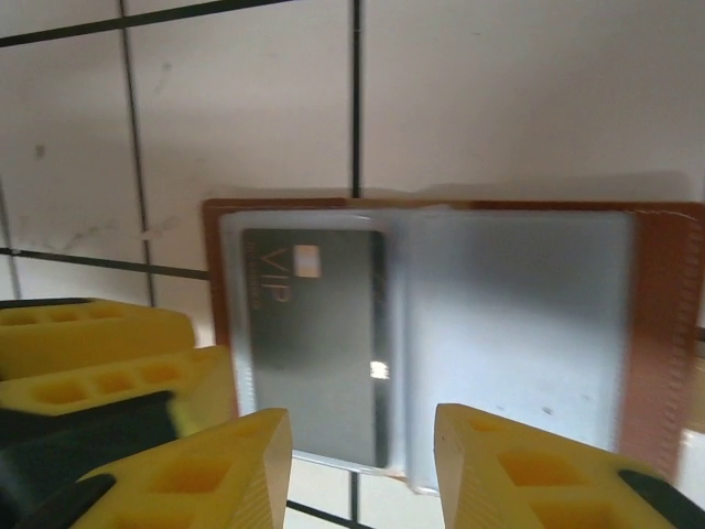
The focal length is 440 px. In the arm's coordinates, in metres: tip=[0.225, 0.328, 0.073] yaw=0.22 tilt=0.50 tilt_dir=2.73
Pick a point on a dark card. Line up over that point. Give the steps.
Dark card: pixel (313, 342)
Spot straight below the gripper: (425, 349)
Gap right in the image ≈ -0.042 m
Gap up in the image ≈ -0.003 m
Image right, in the arm's axes = (cos(yaw), sin(yaw)) = (cos(0.22), sin(0.22)) = (0.976, 0.218)
Image up, in the arm's axes = (-sin(yaw), cos(yaw)) = (-0.218, 0.976)
Move = gap right * image right + gap up * image up = -0.042 * (0.976, 0.218) + (-0.003) * (-0.218, 0.976) = (-0.040, -0.012) m
Goal = tip + move = (0.225, 0.328) + (-0.040, -0.012) = (0.185, 0.316) m
Distance to move = sqrt((-0.040)^2 + (-0.012)^2) = 0.042 m
Lined up to begin with (within 0.02 m)? 0.042 >= 0.02, so no
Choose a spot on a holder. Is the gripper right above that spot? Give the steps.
Holder: pixel (665, 331)
Spot straight below the gripper: (425, 349)
Gap right in the image ≈ 0.063 m
Gap up in the image ≈ 0.012 m
Image right, in the arm's axes = (cos(yaw), sin(yaw)) = (cos(0.22), sin(0.22)) = (0.976, 0.218)
Image up, in the arm's axes = (-sin(yaw), cos(yaw)) = (-0.218, 0.976)
Move = gap right * image right + gap up * image up = 0.063 * (0.976, 0.218) + 0.012 * (-0.218, 0.976) = (0.059, 0.025) m
Goal = tip + move = (0.225, 0.328) + (0.059, 0.025) = (0.284, 0.353) m
Distance to move = sqrt(0.059^2 + 0.025^2) = 0.064 m
Lined up (within 0.02 m)? 0.064 >= 0.02, so no
